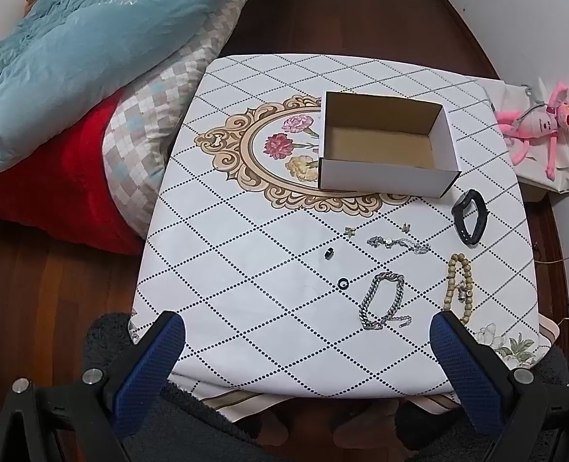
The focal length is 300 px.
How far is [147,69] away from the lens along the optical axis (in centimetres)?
46.6

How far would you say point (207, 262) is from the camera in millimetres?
365

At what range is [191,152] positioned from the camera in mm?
431

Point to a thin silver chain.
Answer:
(406, 242)

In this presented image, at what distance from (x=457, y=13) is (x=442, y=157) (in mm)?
1646

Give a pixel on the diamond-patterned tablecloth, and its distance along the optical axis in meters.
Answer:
[254, 284], 0.351 meters

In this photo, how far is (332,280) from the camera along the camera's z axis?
13.63 inches

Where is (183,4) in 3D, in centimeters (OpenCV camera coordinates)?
(-21.4, -45.4, 44.9)

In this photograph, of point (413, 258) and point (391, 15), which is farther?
point (391, 15)

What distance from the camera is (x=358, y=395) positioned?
11.73 inches

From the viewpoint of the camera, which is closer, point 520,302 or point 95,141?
point 520,302

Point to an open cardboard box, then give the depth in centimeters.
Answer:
(383, 149), 40.6 centimeters

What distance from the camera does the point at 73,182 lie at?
0.448 m

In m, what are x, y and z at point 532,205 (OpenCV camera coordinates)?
(0.876, -0.088, 0.787)

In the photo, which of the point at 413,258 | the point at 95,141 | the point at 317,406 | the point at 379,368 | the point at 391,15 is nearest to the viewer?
the point at 379,368

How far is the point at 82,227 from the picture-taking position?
56.4 centimetres

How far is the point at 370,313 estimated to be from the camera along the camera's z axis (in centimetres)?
32.8

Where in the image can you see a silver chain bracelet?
(380, 301)

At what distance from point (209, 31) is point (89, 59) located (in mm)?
317

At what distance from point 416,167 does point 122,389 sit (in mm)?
341

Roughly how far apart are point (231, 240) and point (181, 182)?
0.122 meters
